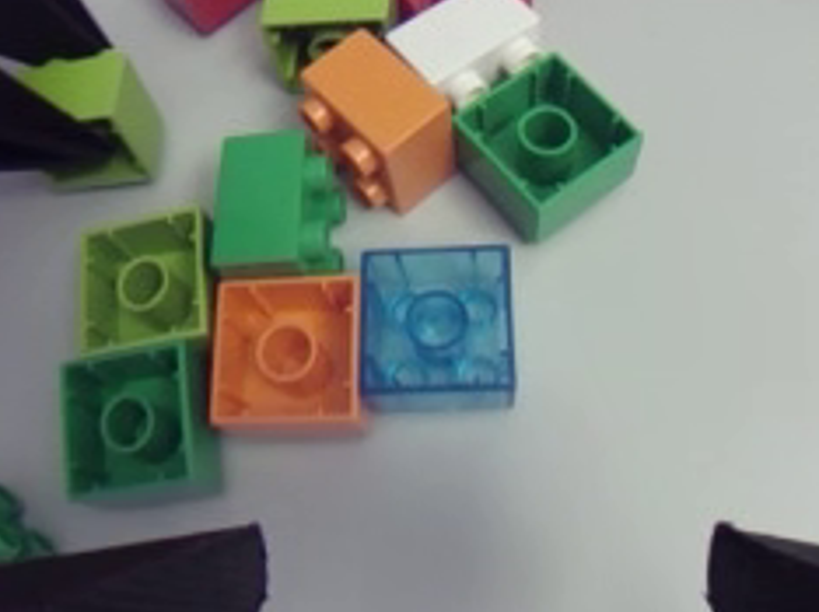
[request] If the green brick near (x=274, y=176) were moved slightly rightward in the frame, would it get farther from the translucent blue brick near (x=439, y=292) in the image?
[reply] no
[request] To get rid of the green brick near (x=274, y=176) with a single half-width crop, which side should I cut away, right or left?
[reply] left
